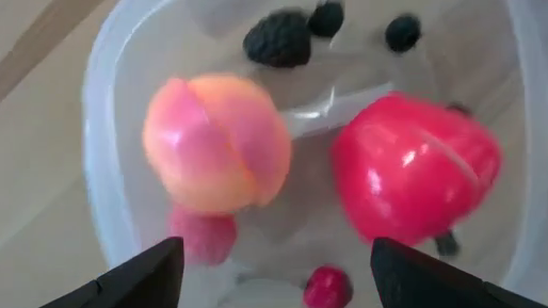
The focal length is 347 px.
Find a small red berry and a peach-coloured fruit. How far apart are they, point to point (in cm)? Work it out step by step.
Small red berry: at (327, 288), depth ≈ 16.7 cm
Peach-coloured fruit: at (218, 143), depth ≈ 10.9 cm
Gap across the image ≈ 7.7 cm
Depth gap = 16.7 − 10.9 = 5.8 cm
Distance = √(gap across the image² + depth gap²) = √(7.7² + 5.8²) = 9.6 cm
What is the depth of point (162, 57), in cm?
15.0
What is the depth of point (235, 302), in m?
0.179
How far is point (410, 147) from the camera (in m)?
0.117
